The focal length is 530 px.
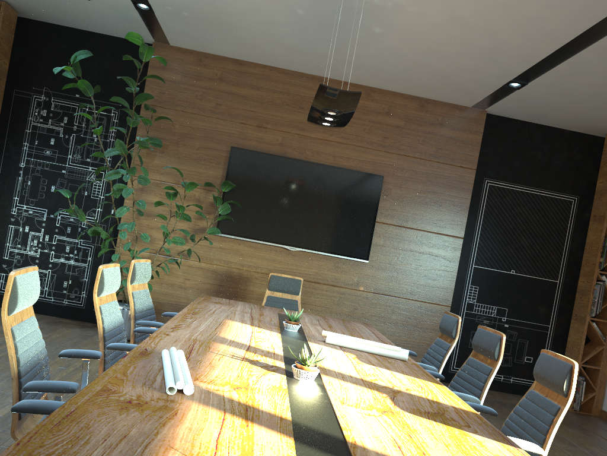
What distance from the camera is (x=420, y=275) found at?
703 cm

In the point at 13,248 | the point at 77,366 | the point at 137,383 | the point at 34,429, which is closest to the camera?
the point at 34,429

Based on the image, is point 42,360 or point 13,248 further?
point 13,248

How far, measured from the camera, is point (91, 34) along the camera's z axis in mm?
6778

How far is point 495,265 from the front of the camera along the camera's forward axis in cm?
719

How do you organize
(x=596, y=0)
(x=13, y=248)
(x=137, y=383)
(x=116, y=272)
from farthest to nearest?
1. (x=13, y=248)
2. (x=596, y=0)
3. (x=116, y=272)
4. (x=137, y=383)

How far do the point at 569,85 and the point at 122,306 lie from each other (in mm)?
5587

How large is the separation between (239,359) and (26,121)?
5511 mm

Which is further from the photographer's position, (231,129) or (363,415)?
(231,129)

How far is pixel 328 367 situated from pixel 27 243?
5.29 m

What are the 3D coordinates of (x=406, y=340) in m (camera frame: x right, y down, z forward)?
(1.38, 1.18, 7.03)

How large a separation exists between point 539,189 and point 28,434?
7.13 metres

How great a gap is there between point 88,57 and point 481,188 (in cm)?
546

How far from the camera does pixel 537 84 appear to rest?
5.82 meters

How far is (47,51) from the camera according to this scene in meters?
6.75

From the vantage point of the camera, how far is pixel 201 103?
22.3ft

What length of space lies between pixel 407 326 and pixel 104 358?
4.58 metres

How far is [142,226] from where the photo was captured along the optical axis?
677cm

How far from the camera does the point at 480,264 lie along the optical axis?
7180mm

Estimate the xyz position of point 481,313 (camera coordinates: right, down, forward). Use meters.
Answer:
(2.44, 0.84, 7.20)

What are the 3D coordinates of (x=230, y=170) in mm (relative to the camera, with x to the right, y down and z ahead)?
(-934, -1048, 6758)

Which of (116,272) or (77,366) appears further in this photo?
(77,366)

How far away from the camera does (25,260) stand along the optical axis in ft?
22.2
